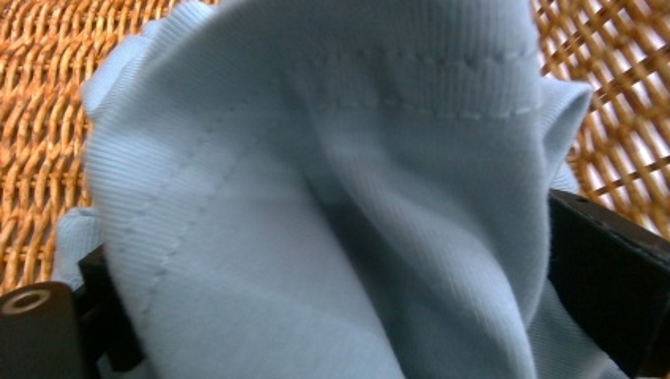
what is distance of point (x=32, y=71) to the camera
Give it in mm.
154 millimetres
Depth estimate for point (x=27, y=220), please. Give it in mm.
126 millimetres
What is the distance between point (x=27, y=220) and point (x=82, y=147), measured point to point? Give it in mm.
33 millimetres
